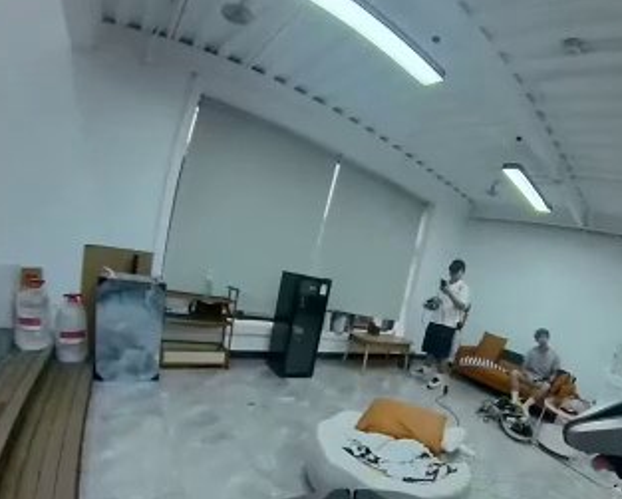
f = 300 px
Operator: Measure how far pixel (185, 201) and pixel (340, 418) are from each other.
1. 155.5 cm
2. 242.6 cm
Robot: 2
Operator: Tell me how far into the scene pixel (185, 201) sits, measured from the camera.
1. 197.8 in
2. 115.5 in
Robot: 2
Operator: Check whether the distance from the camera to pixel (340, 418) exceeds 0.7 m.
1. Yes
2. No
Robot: 1
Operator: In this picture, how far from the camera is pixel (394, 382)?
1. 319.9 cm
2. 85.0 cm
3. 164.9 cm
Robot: 1
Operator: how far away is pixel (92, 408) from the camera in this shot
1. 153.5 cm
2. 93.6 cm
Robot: 1
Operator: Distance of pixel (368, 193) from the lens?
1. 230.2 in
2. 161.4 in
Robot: 2
